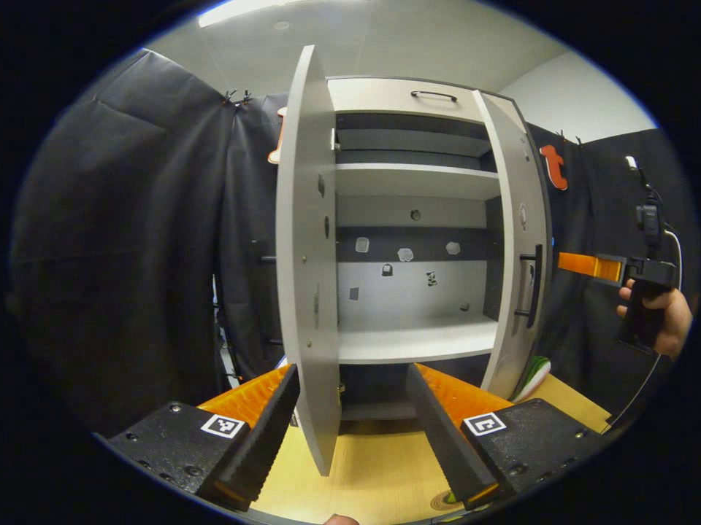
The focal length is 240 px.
Question: how far apart the cabinet at (415,343) and pixel (348,289)
[centimetres]
Answer: 28.4

Question: What depth would a depth sensor at the camera report for pixel (360,297) (centimetres)?
Answer: 71.0

Question: Which is closer: pixel (217,420), the cabinet at (415,343)?
Answer: pixel (217,420)

Question: Is pixel (357,114) out past 20 cm from the camera? Yes or no?
Answer: Yes.

Question: Pick the farther one: pixel (429,118) or pixel (299,343).
Answer: pixel (429,118)

Question: Estimate how far from the lens pixel (348,289) is. [centimetres]
Answer: 71.0

